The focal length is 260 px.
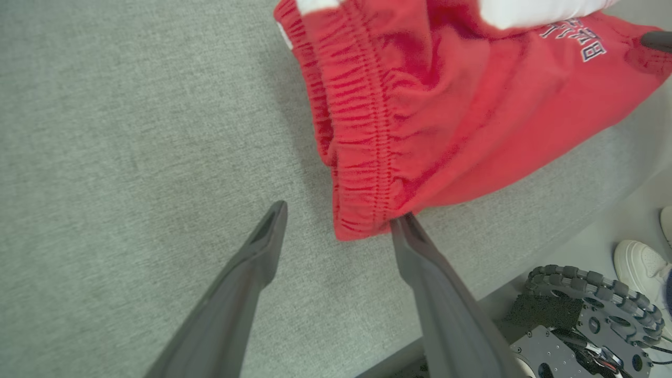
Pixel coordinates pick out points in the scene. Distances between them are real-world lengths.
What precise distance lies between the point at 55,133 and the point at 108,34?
5.3 cm

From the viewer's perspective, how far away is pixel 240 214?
11.6 centimetres

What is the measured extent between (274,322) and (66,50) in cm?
15.8

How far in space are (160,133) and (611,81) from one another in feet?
0.92

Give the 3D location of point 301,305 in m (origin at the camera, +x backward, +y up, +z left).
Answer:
(-0.118, -0.057, 0.015)

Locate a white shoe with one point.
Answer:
(640,262)

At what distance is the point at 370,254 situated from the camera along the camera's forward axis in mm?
129

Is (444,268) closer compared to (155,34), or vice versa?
(444,268)

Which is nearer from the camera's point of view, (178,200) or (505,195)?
(178,200)

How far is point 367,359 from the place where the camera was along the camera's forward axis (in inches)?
4.87

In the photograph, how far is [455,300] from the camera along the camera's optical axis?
63 mm

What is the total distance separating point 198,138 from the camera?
116 millimetres

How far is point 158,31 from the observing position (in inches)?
4.80

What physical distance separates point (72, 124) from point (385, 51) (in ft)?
0.44

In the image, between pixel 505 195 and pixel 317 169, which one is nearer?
pixel 317 169

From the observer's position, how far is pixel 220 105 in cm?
12.1

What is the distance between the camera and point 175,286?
0.348 feet

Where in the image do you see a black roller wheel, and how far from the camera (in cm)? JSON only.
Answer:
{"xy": [588, 310], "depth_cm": 34.0}

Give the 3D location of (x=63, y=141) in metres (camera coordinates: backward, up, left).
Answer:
(-0.105, 0.017, 0.116)
